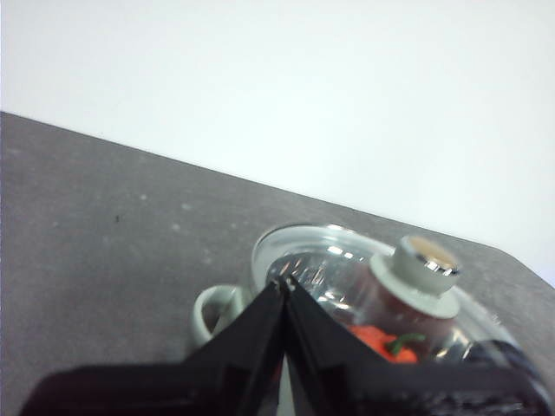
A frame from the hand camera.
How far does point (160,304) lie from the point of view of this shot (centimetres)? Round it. 41 centimetres
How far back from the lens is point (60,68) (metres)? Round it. 0.68 metres
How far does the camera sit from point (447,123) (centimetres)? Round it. 93 centimetres
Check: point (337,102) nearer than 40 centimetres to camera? no
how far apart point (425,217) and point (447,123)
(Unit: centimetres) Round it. 26 centimetres
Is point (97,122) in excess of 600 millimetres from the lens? yes
